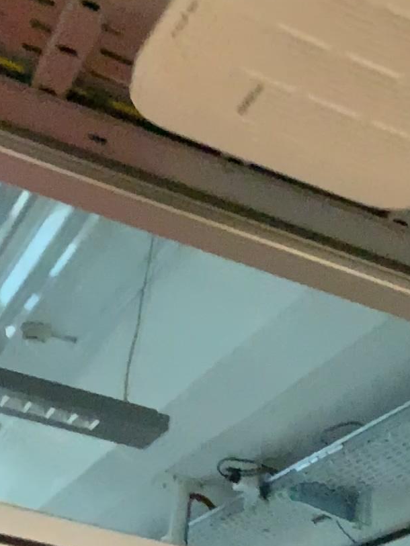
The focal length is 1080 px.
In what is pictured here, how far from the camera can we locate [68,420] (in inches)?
92.9

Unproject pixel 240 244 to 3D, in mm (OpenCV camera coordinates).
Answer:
(30, -25, 928)

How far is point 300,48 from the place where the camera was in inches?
23.1

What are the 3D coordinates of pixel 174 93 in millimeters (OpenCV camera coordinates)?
(-19, -111, 665)

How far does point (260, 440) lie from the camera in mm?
3318

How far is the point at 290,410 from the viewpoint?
9.99ft

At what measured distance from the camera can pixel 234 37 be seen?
592mm

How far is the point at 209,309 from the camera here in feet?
9.04

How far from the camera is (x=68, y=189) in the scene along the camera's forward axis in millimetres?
879

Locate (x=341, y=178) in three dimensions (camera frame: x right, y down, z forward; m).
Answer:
(0.09, -0.06, 0.70)

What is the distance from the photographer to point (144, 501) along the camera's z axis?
3.76 metres

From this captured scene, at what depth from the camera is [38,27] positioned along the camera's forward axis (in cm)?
74
